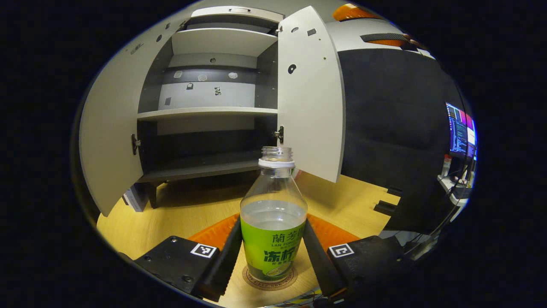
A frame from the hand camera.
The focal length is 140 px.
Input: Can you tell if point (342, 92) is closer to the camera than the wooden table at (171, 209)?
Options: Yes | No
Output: Yes
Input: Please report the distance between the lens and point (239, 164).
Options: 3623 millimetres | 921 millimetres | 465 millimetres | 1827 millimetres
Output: 465 millimetres
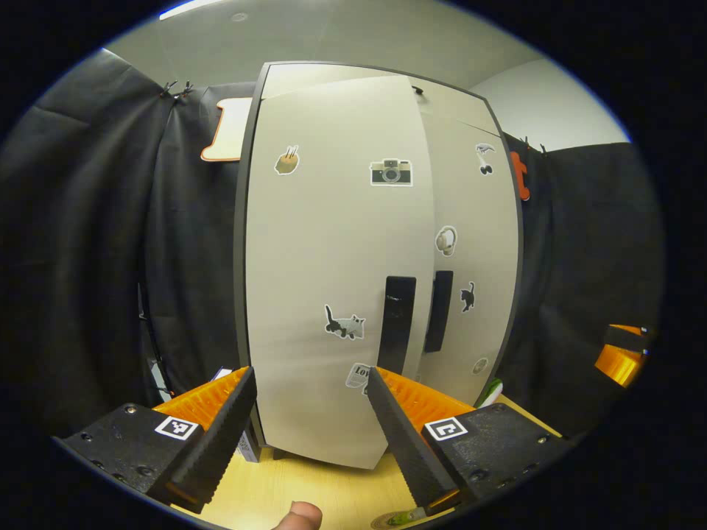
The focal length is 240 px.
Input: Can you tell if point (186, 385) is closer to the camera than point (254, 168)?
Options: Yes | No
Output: No
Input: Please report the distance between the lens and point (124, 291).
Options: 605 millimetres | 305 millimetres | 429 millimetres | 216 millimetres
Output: 429 millimetres
